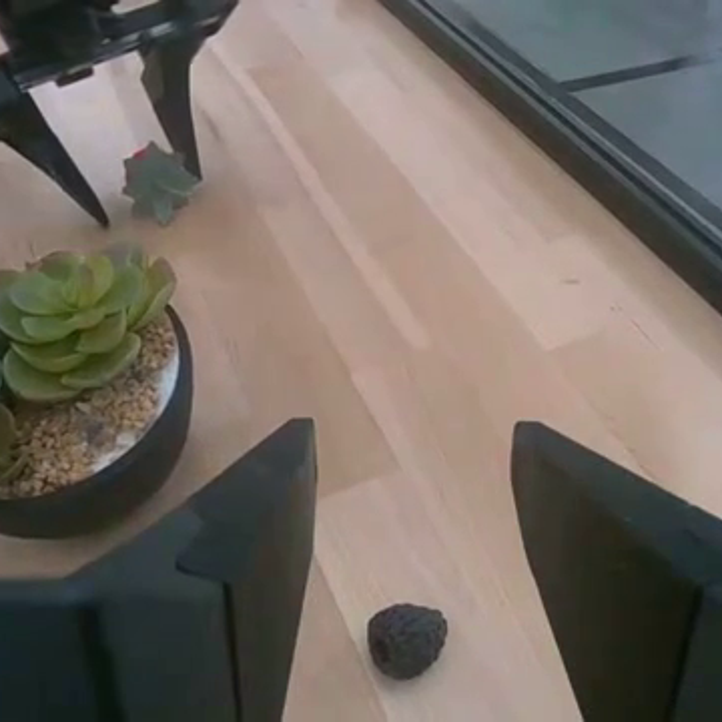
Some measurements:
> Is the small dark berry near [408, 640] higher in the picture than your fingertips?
No.
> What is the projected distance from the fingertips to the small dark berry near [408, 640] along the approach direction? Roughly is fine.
7 cm more.
